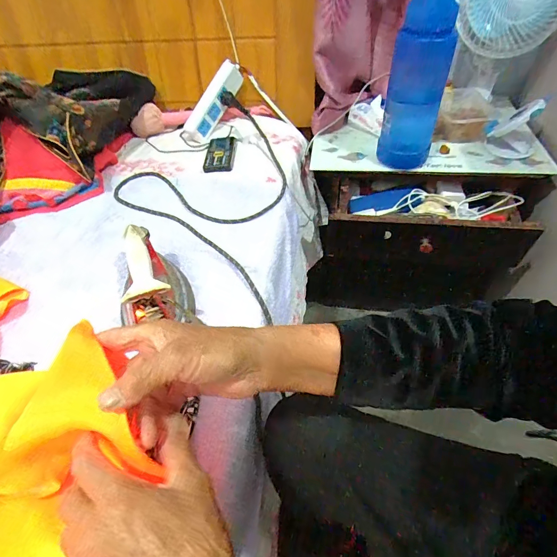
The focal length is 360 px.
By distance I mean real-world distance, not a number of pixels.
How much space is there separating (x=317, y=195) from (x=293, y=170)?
0.179 metres

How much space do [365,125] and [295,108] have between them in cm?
23.3

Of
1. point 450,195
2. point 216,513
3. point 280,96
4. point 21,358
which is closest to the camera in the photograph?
point 216,513

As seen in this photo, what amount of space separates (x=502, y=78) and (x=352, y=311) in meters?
0.702

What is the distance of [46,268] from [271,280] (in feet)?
1.121

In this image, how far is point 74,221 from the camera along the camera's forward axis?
61.4cm

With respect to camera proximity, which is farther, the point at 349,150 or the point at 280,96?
the point at 280,96

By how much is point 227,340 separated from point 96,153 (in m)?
0.627

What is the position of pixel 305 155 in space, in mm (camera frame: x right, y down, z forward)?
(67, -299, 870)

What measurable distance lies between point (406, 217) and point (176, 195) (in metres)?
0.457

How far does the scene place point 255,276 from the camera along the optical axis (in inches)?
21.09

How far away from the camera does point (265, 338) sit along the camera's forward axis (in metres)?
0.271

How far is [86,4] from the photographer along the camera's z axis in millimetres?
805

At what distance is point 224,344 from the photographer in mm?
259

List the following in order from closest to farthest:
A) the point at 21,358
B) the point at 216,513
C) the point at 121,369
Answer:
1. the point at 216,513
2. the point at 121,369
3. the point at 21,358

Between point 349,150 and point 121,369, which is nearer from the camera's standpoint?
point 121,369

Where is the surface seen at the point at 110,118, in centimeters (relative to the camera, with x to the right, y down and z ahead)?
(-33.3, -31.7, 71.0)

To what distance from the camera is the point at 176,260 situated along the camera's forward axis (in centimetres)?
56.1

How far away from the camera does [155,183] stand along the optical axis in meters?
0.693

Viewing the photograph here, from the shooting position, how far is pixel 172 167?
0.739 meters

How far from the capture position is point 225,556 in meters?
0.213

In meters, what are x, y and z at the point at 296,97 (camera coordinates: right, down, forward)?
(0.048, -0.486, 0.964)
